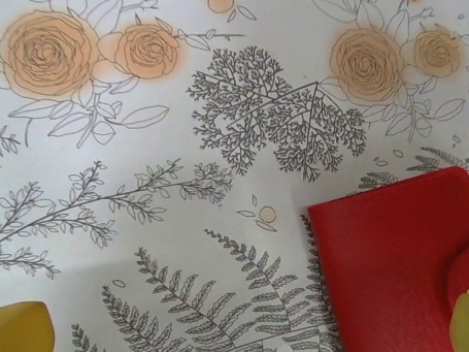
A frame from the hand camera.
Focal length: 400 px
How big is the sideways gap from the hand to the wallet, and which way? Answer in inches.
right 2.7
How far forward, along the gripper's axis, is the wallet from the tips of the jaws? Answer in inches. Leave out the unit.
2.8
